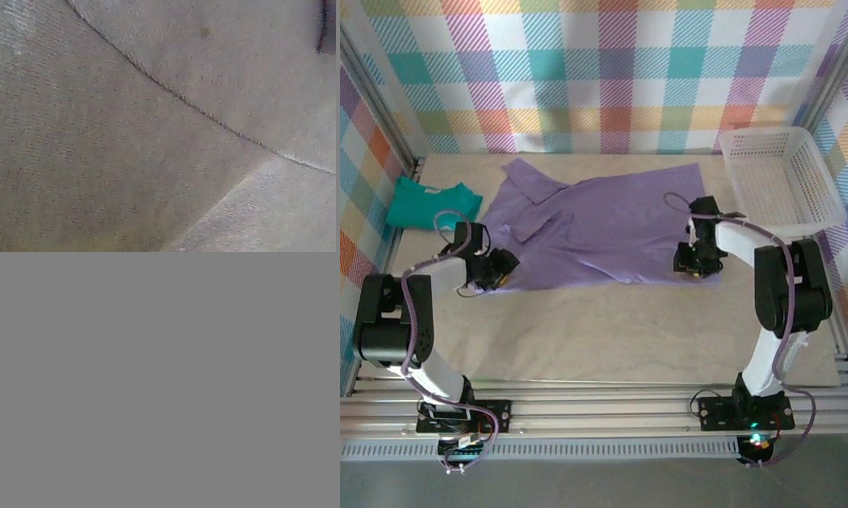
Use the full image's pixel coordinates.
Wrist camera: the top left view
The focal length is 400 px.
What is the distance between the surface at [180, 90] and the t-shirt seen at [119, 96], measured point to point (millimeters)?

17 millimeters

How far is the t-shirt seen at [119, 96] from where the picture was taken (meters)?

0.090 meters

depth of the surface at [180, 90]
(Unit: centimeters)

10.0 centimeters

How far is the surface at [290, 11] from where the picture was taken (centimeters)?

11.7 centimeters

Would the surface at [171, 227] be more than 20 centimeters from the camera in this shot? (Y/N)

N

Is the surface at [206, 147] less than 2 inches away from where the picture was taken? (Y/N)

N

